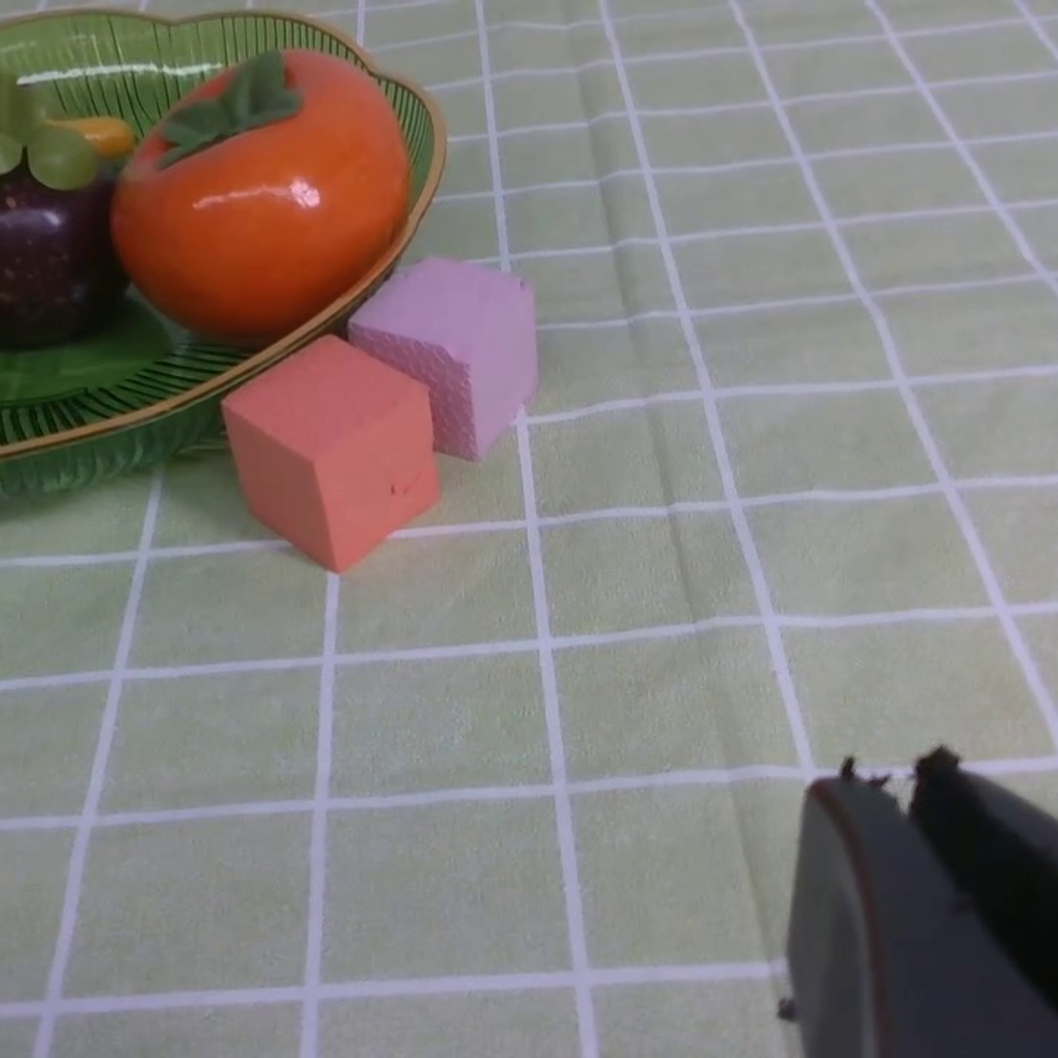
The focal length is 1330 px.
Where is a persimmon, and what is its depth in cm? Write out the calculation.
Position in the image: (262, 193)
Opposite edges: (155, 304), (376, 83)
Apparent size = sqrt((376 - 155)^2 + (304 - 83)^2) = 313 px
Actual size: about 8.0 cm
Depth = focal length * actual size / apparent size = 1330 * 8.0 / 313 = 34.0 cm
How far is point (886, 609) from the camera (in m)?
0.280
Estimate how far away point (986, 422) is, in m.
0.317
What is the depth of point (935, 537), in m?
0.293
